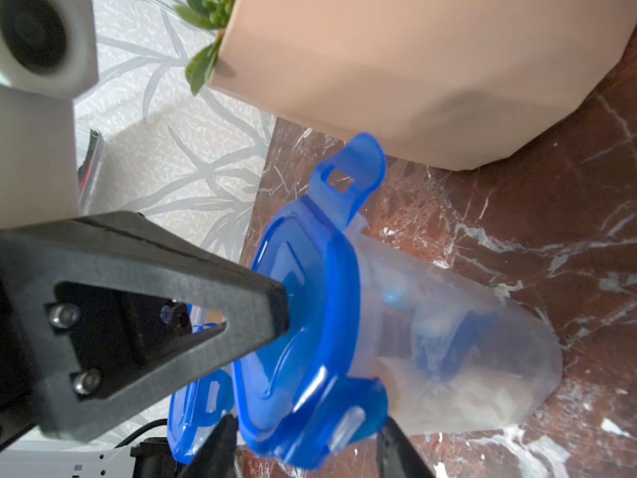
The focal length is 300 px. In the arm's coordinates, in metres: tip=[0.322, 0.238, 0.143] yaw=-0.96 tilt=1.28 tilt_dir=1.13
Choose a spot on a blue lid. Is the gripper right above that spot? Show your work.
Blue lid: pixel (302, 312)
Spot straight below the gripper: (304, 426)
Error right in the image ≈ 0.016 m
Error up in the image ≈ 0.028 m
Image right, in the arm's axes = (cos(yaw), sin(yaw)) = (cos(-0.96), sin(-0.96)) = (0.574, -0.819)
Image up, in the arm's axes = (-sin(yaw), cos(yaw)) = (0.819, 0.574)
Move = error right × image right + error up × image up = 0.016 × (0.574, -0.819) + 0.028 × (0.819, 0.574) = (0.032, 0.003) m
Goal = tip + move = (0.322, 0.238) + (0.032, 0.003) = (0.354, 0.241) m
Length of the move = √(0.032² + 0.003²) = 0.032 m
Lined up (within 0.02 m)? 0.032 ≥ 0.02, so no
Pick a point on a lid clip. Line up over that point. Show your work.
Lid clip: pixel (347, 426)
Spot straight below the gripper: (304, 426)
Error right in the image ≈ 0.022 m
Error up in the image ≈ -0.001 m
Image right, in the arm's axes = (cos(yaw), sin(yaw)) = (cos(-0.96), sin(-0.96)) = (0.574, -0.819)
Image up, in the arm's axes = (-sin(yaw), cos(yaw)) = (0.819, 0.574)
Move = error right × image right + error up × image up = 0.022 × (0.574, -0.819) + (-0.001) × (0.819, 0.574) = (0.012, -0.019) m
Goal = tip + move = (0.322, 0.238) + (0.012, -0.019) = (0.334, 0.219) m
Length of the move = √(0.012² + (-0.019)²) = 0.022 m
Lined up to begin with (within 0.02 m)? 0.022 ≥ 0.02, so no
